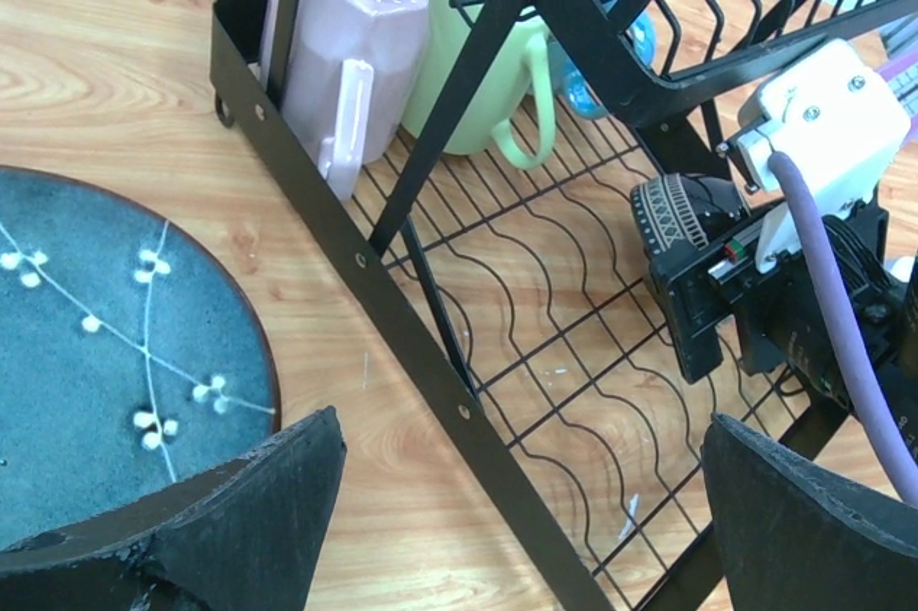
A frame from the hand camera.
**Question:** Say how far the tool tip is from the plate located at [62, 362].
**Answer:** Around 22.8 cm.

